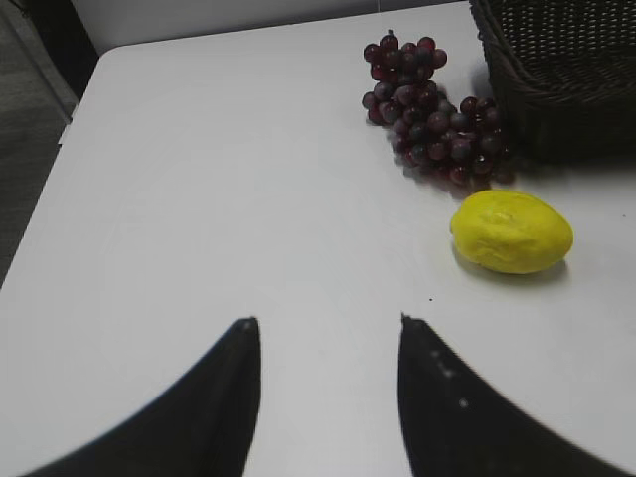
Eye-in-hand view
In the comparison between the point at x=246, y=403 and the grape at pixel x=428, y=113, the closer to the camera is the point at x=246, y=403.
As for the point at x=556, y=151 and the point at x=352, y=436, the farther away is the point at x=556, y=151.
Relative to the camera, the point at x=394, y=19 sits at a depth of 26.5 in.
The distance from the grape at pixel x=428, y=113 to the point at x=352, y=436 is 12.0 in.
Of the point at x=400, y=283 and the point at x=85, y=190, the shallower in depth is the point at x=400, y=283.
